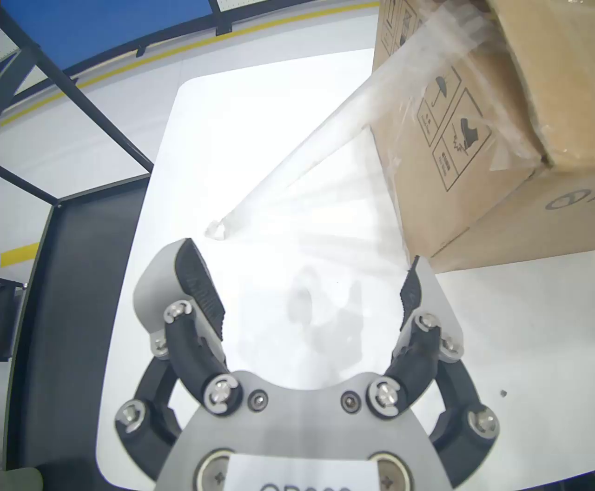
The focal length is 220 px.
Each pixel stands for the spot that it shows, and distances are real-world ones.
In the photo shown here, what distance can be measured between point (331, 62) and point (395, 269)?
37.4 centimetres

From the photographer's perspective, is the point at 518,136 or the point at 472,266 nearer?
the point at 518,136

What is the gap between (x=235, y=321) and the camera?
0.23 meters

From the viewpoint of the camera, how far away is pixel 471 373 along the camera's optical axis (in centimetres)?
18.4

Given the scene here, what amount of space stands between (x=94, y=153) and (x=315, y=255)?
176.6cm

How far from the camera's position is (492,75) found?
0.316ft

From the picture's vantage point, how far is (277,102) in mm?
351

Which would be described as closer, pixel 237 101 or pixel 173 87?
pixel 237 101

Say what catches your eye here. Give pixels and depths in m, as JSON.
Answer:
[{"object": "dark platform", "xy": [70, 278], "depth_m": 0.505}, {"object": "box", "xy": [488, 185], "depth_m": 0.105}]

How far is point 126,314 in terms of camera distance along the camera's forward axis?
245 mm

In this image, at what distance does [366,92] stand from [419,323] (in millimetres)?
147

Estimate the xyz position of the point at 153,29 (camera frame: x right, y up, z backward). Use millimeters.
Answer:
(-1159, 1671, -1569)

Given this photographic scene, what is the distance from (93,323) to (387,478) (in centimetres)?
63.0

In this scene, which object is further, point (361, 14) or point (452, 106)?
point (361, 14)

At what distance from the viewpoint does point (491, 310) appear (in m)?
0.20

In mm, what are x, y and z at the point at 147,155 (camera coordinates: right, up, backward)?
(-894, 520, -1233)

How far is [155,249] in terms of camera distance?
0.27 m

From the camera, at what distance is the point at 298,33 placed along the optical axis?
5.008 ft
